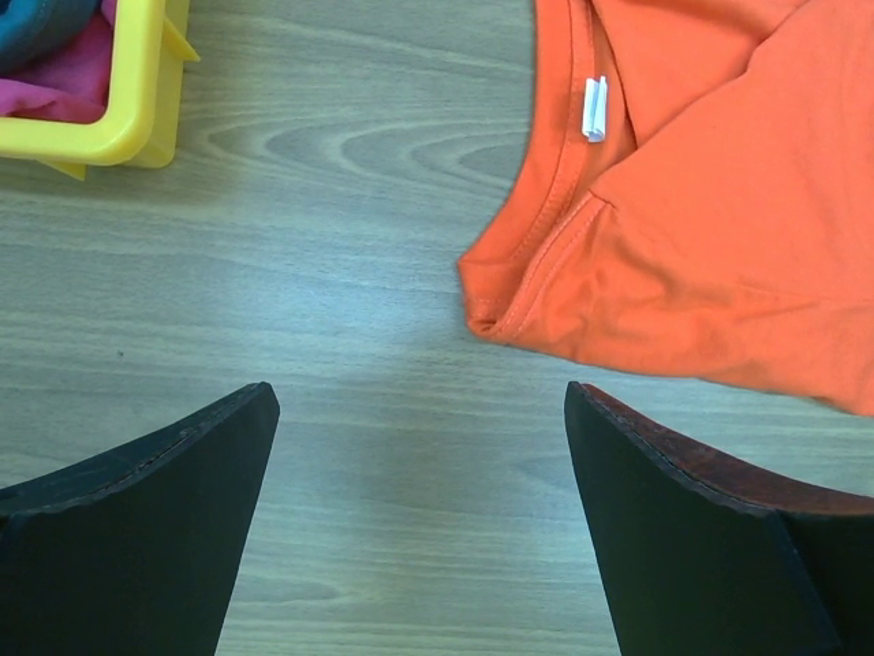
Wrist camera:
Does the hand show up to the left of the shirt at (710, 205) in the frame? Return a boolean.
True
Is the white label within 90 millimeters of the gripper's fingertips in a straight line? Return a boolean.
False
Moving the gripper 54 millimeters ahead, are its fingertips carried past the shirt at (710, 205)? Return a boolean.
False
